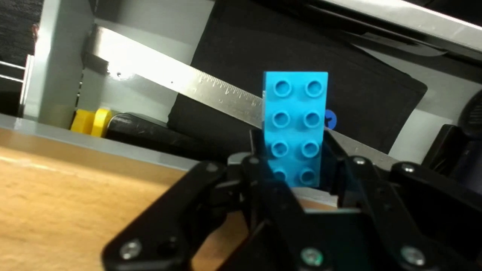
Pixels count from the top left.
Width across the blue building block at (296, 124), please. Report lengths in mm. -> 34 millimeters
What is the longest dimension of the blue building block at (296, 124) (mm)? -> 64 millimeters
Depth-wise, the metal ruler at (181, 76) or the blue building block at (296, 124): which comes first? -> the blue building block
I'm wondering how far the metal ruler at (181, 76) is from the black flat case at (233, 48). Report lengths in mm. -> 58 millimeters
